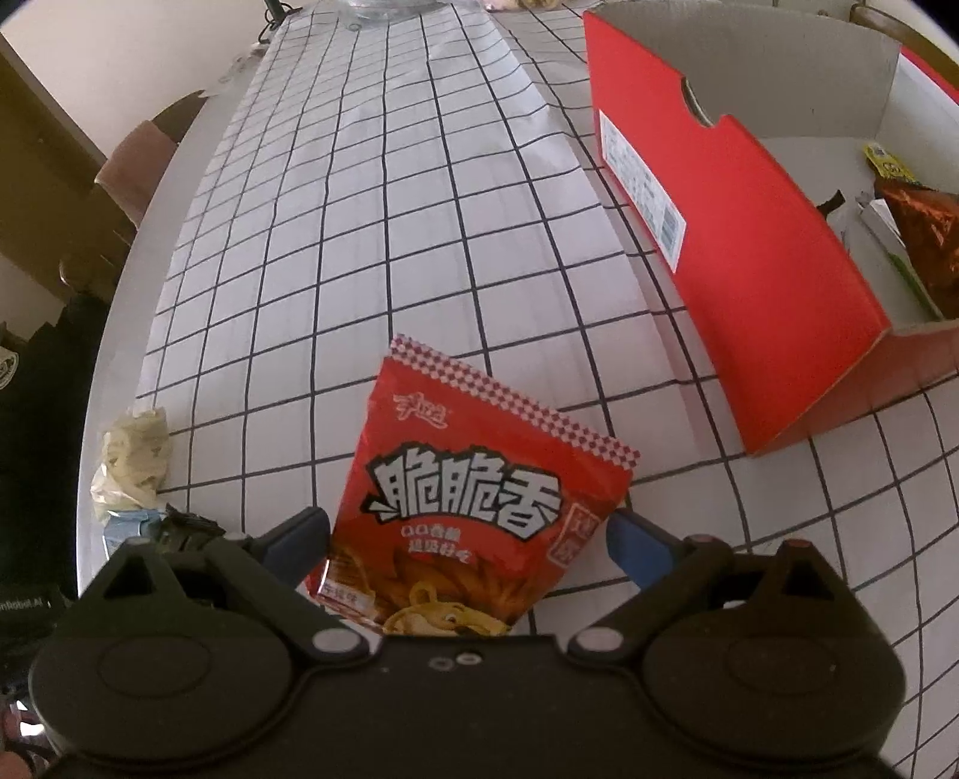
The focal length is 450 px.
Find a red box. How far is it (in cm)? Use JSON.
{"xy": [814, 336], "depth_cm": 9.8}
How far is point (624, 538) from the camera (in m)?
0.115
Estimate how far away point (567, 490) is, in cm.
12.6
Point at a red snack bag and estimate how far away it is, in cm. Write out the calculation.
Pixel: (478, 491)
Endpoints: (352, 466), (571, 562)
Span in the image = sqrt((571 - 352)^2 + (562 - 466)^2) = 239 px
Real span ≈ 7.2 cm
Distance from the camera = focal length * real span / span in the image = 450 * 7.2 / 239 = 13.6 cm
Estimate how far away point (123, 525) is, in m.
0.193
